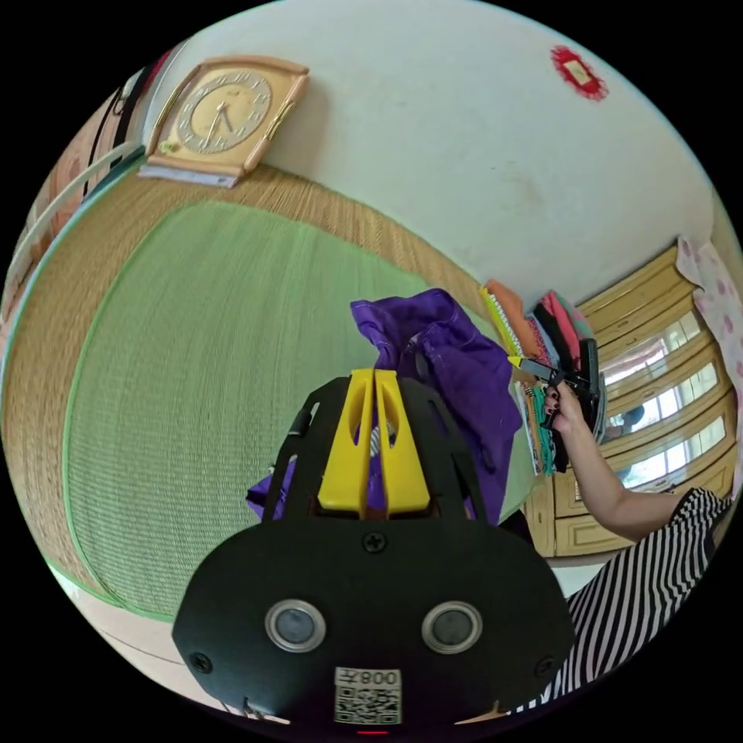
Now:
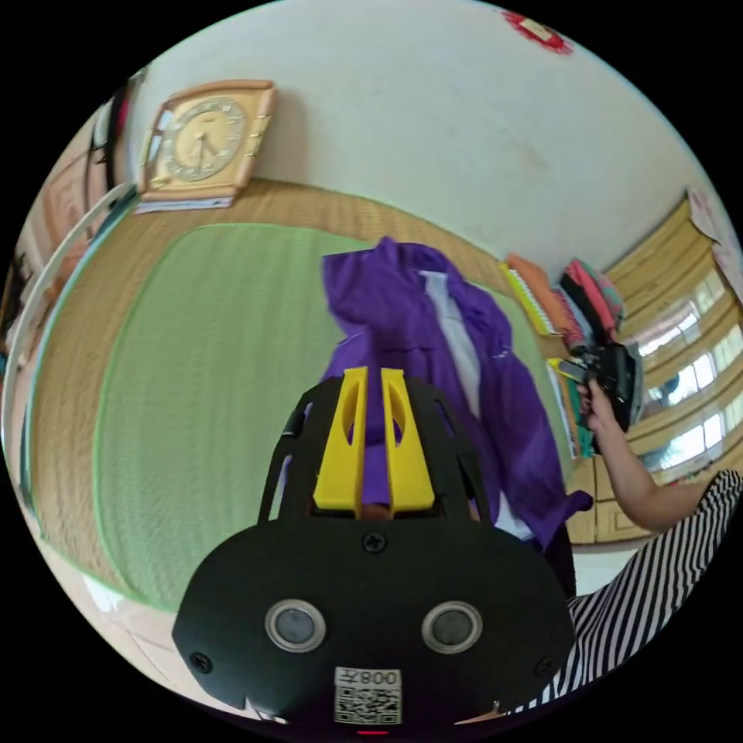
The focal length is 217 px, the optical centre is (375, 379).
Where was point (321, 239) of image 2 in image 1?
[322, 238]
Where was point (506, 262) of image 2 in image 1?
[486, 287]
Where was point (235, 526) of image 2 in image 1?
[224, 527]
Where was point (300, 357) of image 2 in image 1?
[295, 354]
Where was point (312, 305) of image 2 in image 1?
[309, 304]
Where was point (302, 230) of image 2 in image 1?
[304, 226]
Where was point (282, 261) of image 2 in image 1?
[283, 254]
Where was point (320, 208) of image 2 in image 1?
[323, 207]
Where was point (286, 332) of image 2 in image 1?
[283, 327]
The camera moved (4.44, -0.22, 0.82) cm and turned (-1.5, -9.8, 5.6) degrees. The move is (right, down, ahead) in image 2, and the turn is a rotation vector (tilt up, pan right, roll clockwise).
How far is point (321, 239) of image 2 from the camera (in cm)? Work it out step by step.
In image 1: (322, 238)
Lens distortion: too large to triangulate
Estimated depth ≈ 41.5 cm
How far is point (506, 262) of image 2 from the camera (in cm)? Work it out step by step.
In image 1: (486, 287)
Lens distortion: too large to triangulate
Estimated depth ≈ 80.2 cm
